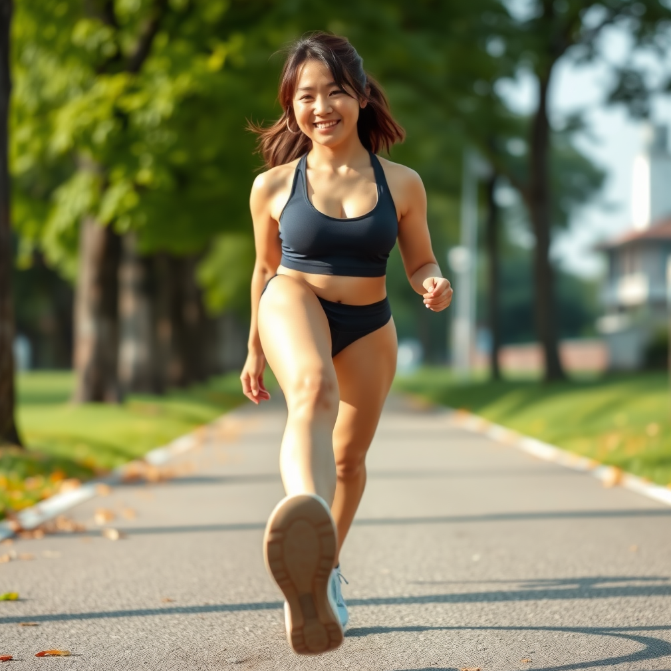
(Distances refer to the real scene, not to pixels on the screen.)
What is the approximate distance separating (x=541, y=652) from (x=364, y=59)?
17.9 m

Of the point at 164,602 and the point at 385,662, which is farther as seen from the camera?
the point at 164,602

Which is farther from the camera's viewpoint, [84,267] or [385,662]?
[84,267]

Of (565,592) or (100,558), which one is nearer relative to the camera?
(565,592)

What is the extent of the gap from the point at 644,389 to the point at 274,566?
56.3ft

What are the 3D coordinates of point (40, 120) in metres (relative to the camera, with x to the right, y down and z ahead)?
(-4.87, -3.56, 19.91)

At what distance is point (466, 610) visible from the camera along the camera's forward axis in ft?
17.2

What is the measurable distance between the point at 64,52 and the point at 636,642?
54.6 feet

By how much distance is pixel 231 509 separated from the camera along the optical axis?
9139mm

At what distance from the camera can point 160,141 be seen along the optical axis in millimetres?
17360

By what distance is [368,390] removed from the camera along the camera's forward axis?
4430 millimetres

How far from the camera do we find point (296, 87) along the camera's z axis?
14.2ft

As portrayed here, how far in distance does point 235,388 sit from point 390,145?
33528 millimetres

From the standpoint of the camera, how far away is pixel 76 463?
1161cm

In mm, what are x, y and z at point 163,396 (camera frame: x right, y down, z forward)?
(-3675, 1291, 25683)

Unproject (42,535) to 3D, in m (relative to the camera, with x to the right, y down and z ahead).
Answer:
(-1.86, 1.27, 7.63)

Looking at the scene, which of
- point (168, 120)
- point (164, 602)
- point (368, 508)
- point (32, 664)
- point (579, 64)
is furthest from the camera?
point (579, 64)

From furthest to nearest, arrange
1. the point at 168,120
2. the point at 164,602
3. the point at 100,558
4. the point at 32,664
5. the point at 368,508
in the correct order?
the point at 168,120 > the point at 368,508 > the point at 100,558 > the point at 164,602 > the point at 32,664

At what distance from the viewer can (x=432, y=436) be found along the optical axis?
17.7m

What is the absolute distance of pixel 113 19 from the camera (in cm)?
1970

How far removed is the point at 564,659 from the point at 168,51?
1526 cm

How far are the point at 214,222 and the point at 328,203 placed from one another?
56.7 feet

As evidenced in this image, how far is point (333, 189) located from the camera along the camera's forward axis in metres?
4.28
